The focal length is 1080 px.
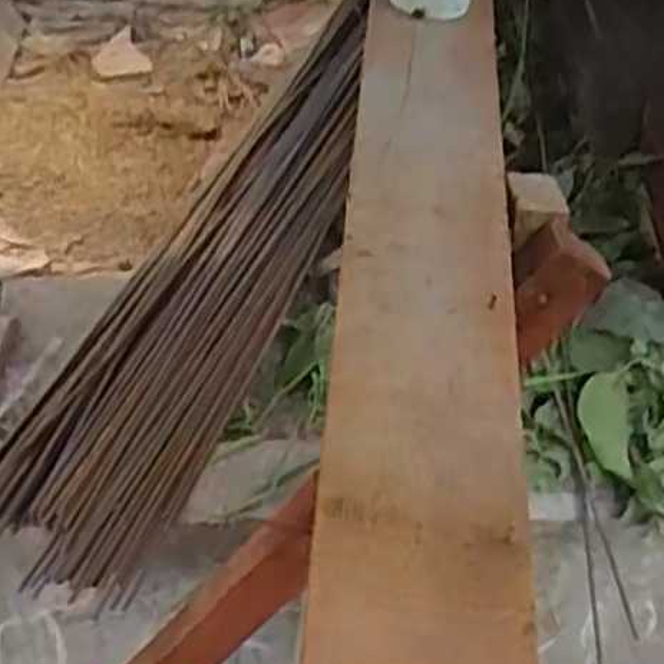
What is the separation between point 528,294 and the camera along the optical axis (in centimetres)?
80.0

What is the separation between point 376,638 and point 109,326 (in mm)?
851

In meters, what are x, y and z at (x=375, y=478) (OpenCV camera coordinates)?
(0.024, 0.081, 0.596)

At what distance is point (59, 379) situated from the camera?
1.229 meters

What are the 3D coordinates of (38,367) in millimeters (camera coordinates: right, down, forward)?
(-343, 42, 1275)

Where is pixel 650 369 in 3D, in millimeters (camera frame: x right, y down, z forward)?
(366, 43, 1227)

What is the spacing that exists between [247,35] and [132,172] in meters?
0.493

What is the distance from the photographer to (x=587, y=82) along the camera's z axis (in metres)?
1.654

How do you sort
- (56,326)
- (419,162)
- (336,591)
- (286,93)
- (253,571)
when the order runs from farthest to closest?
(286,93), (56,326), (253,571), (419,162), (336,591)

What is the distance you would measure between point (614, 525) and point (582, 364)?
210 millimetres

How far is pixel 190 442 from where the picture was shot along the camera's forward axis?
1176mm

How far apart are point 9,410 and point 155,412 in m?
0.163

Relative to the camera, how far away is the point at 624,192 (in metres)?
1.584

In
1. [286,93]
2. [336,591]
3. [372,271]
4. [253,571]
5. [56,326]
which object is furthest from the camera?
[286,93]

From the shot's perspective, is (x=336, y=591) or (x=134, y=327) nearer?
(x=336, y=591)

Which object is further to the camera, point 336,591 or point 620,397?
point 620,397

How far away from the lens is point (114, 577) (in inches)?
40.69

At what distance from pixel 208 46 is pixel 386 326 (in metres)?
1.352

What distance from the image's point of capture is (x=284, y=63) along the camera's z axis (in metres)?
1.822

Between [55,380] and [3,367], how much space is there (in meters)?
0.114

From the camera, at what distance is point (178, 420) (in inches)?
47.46

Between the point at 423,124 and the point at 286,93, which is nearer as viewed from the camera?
the point at 423,124

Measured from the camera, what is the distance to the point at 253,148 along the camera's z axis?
1.622 m
